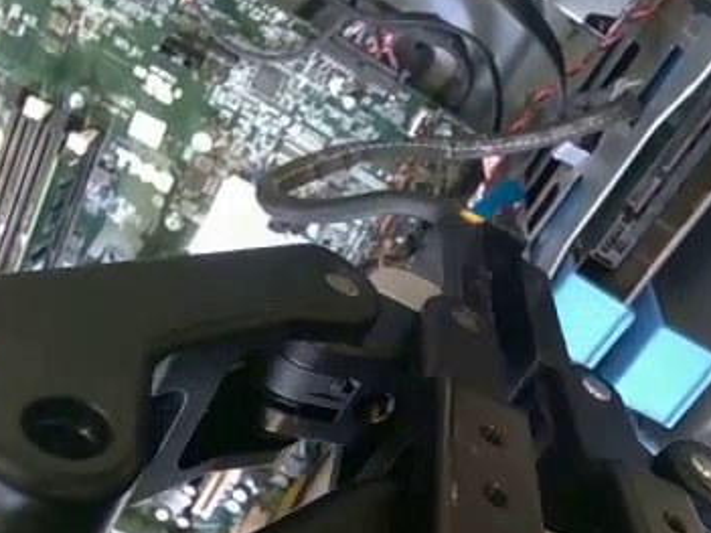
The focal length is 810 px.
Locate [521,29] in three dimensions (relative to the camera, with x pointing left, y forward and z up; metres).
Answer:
(-0.067, 0.319, 0.094)

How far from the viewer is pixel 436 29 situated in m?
0.310

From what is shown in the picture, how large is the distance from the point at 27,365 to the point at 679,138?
163 millimetres

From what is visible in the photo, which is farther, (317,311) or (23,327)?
(317,311)

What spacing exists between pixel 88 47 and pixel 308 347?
0.921 ft

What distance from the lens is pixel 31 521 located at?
6.9 cm

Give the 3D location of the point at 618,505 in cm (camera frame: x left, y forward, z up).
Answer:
(-3.1, 9.1, -2.8)

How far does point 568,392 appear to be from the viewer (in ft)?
0.392

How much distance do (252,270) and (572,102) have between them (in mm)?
170

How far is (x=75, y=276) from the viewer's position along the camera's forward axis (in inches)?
3.60

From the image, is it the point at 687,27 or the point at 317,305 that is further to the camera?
the point at 687,27

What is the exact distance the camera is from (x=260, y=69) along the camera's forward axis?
336mm

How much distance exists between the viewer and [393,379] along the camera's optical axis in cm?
11.3

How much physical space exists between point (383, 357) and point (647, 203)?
0.114 metres

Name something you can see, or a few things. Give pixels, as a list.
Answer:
- disk wire (371, 205)

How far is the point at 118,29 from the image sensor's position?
343mm

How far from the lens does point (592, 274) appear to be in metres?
0.208

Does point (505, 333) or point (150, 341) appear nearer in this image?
point (150, 341)
